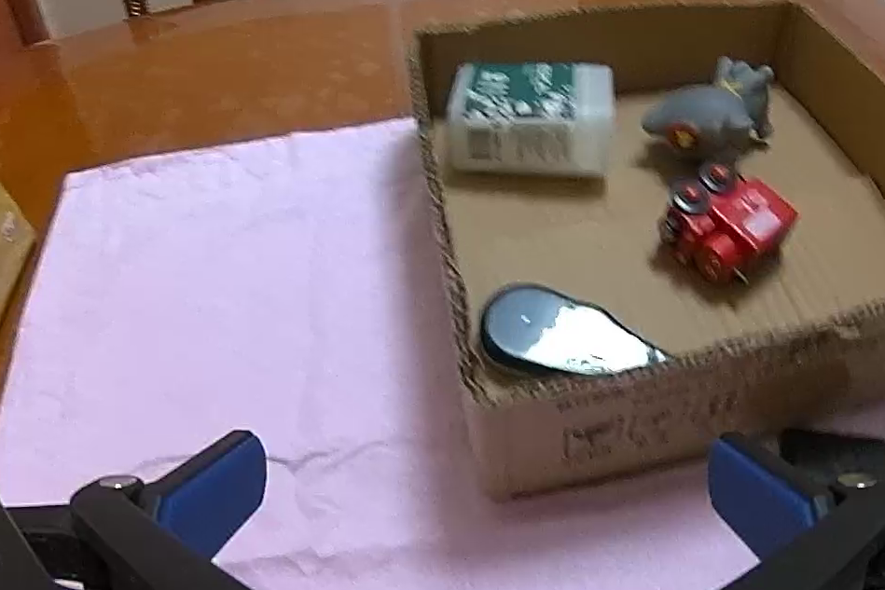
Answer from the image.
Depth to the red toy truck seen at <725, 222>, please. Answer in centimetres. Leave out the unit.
29.2
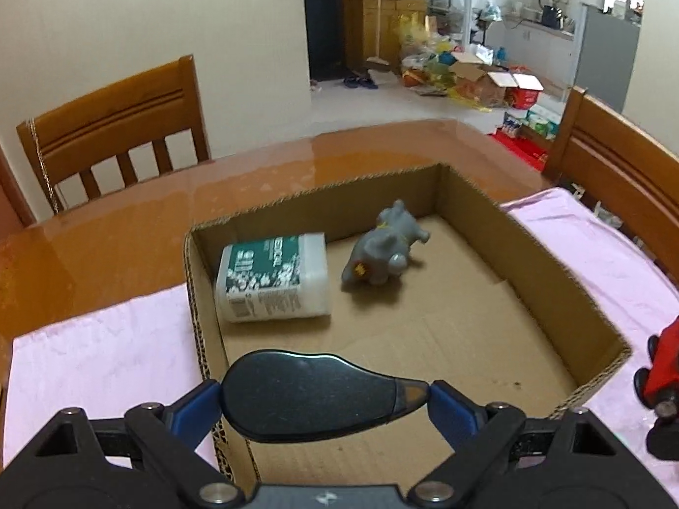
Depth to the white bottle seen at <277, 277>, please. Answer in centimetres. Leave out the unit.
25.5
